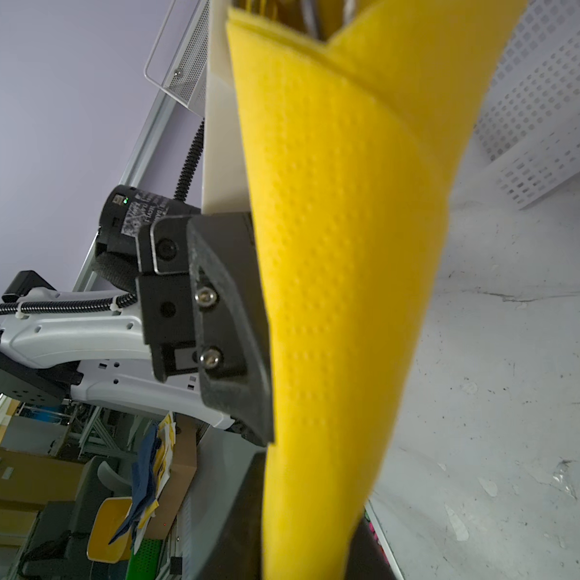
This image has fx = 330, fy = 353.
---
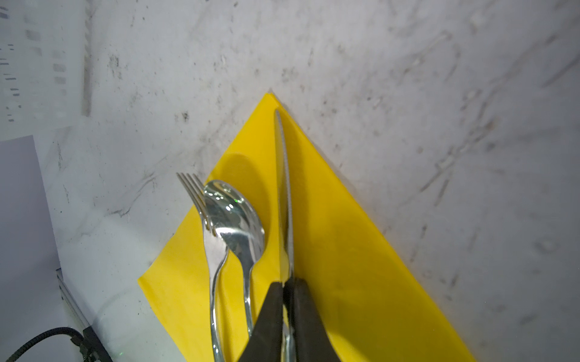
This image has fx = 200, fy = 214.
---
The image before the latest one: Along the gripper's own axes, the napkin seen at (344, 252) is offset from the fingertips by 0.9 cm to the right, 6.9 cm up and 1.5 cm back.
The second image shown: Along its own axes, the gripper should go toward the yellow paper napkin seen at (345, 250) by 2.4 cm to the right and 2.6 cm up.
